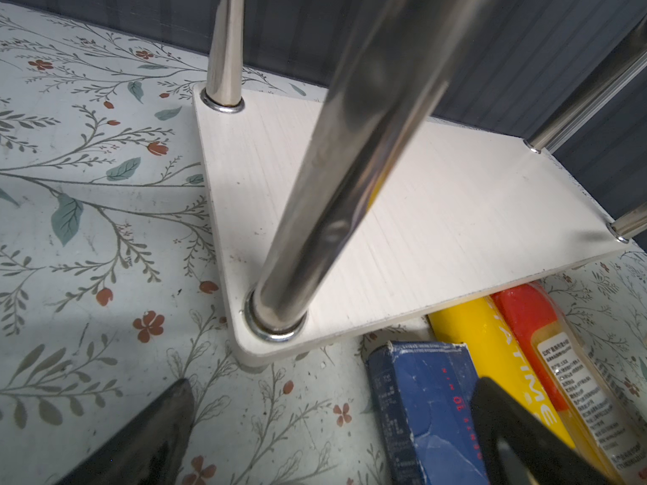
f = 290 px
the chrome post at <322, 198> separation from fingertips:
6 centimeters
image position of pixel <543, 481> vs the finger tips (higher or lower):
lower
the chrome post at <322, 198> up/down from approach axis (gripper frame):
6 centimeters up
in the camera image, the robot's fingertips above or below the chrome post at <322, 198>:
below
